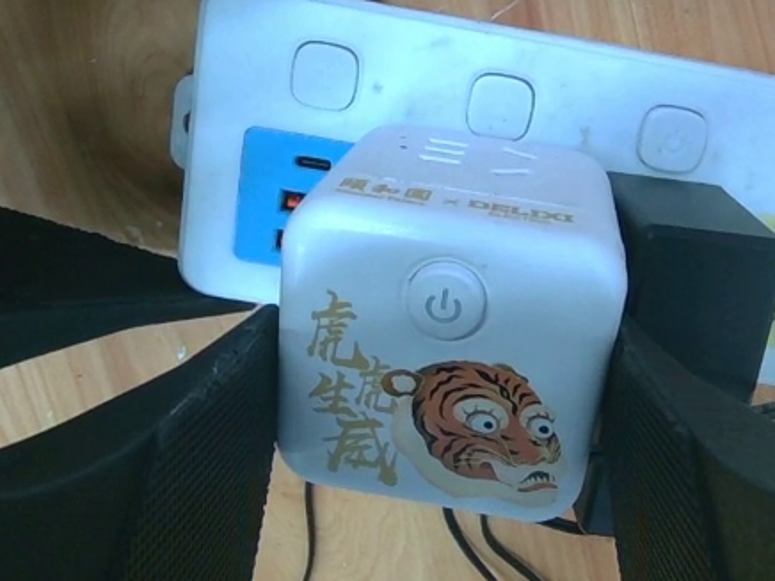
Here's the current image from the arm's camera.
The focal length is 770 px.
**Depth-wise, which is further back, the long white plastic power strip or the white plastic cube plug at (447, 318)?**
The long white plastic power strip.

**With the gripper opened to 0.9 inches, will the tiger cube plug at (438, 249) fit between the fingers? True or false?**
False.

